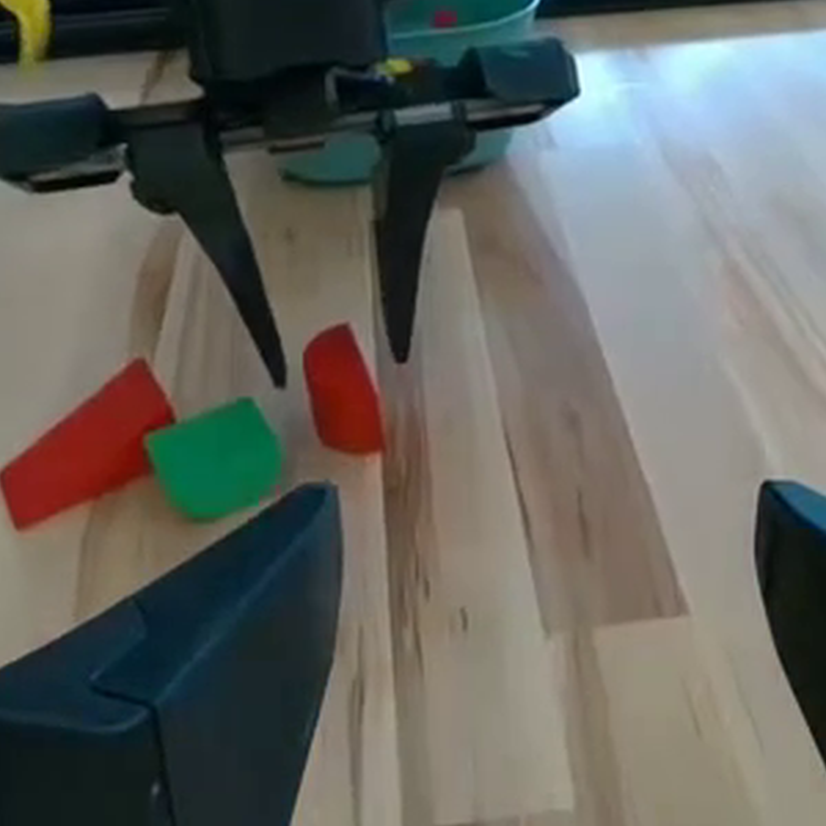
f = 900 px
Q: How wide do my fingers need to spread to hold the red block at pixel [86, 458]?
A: 30 mm
